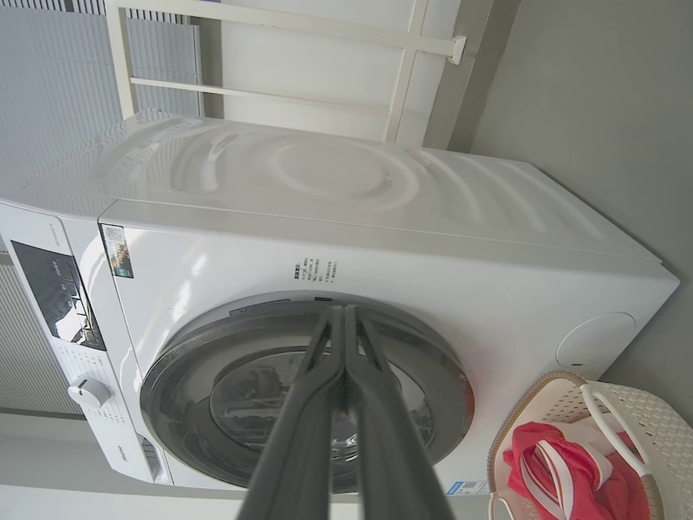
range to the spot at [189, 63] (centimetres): 97.0
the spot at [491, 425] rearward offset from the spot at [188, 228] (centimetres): 20.7
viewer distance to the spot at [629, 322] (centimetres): 44.0
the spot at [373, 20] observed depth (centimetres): 96.4
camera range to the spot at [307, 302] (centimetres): 38.4
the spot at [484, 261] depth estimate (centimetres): 38.9
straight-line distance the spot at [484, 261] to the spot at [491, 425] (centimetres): 32.0
